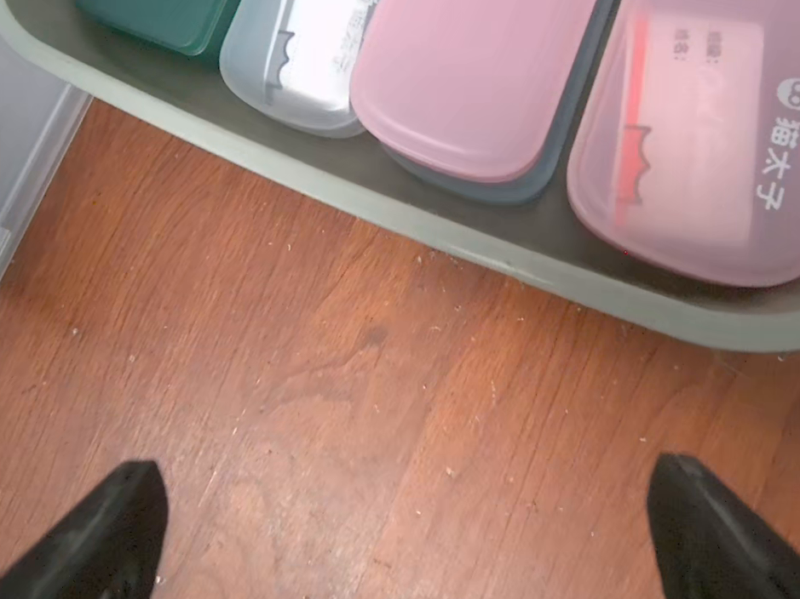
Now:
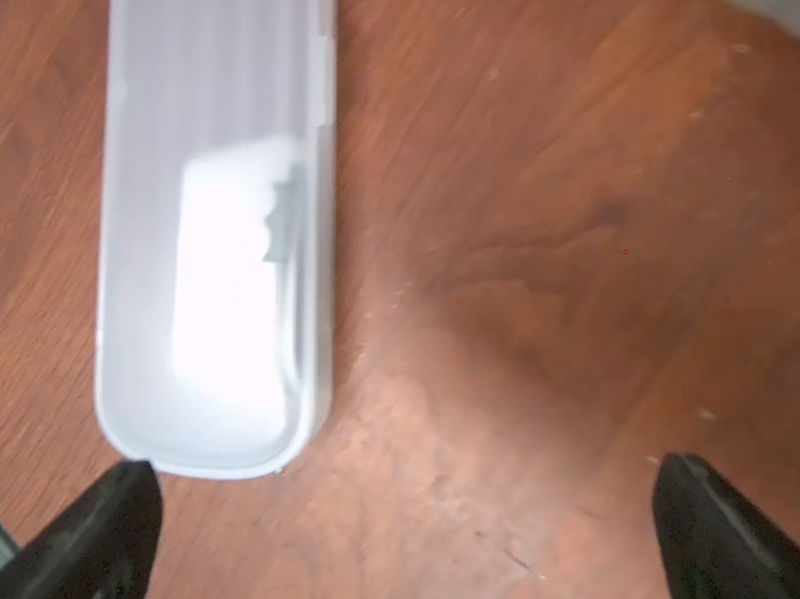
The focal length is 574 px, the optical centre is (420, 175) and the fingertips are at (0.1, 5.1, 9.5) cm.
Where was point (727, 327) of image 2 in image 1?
[454, 404]
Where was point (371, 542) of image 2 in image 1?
out of view
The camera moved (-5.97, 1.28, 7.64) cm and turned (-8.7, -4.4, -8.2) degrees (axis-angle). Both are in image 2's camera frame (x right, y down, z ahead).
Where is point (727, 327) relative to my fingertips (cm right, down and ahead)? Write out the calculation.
Same point in image 1: (454, 404)
Lens distortion: small
With the camera's turn undone = (454, 404) rotated by (8.7, 4.4, 8.2) degrees = (470, 315)
Shift in x = 470 - 727 = -257 px
Pixels from centre = 470 - 420 = 50 px
Depth = (focal length * move right - pixels from centre * move ahead) / shift = (574 * (-5.97) - 50 * 7.64) / (-257) = (-3426.78 - 382) / (-257) = -3808.78 / (-257) = 14.8 cm
Right of the camera ~ 7.9 cm
Down from the camera ~ 3.7 cm
Offset = (right, down, depth) - fingertips = (7.9, 3.7, 14.8) - (0.1, 5.1, 9.5) = (7.8, -1.4, 5.3) cm
Would the fingertips close on that exact spot? no
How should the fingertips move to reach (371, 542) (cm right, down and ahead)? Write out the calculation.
Same point in image 1: out of view, so can't triangulate
Estimated depth ~ 16.9 cm
Right of the camera ~ -1.5 cm
Down from the camera ~ 10.1 cm
Offset = (right, down, depth) - fingertips = (-1.5, 10.1, 16.9) - (0.1, 5.1, 9.5) = (-1.6, 5.0, 7.4) cm
Would the fingertips close on that exact spot? no
